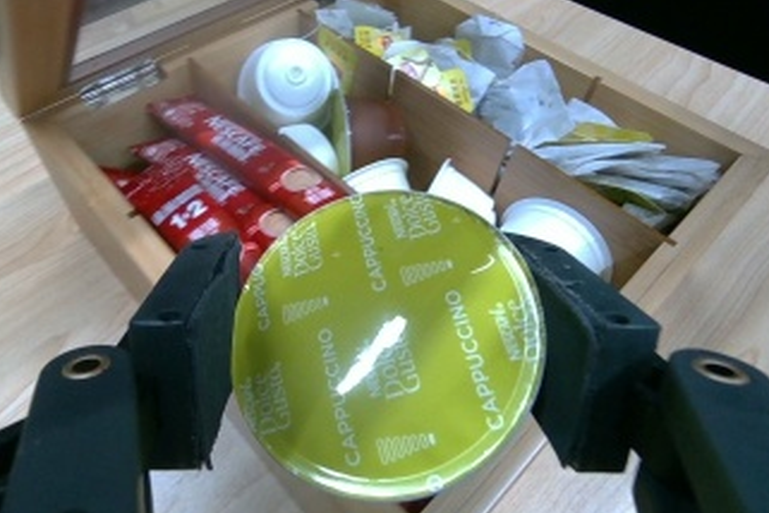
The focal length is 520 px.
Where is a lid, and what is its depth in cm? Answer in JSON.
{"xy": [389, 346], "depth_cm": 7.3}
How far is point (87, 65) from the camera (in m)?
0.224
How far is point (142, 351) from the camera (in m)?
0.068
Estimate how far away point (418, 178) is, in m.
0.266
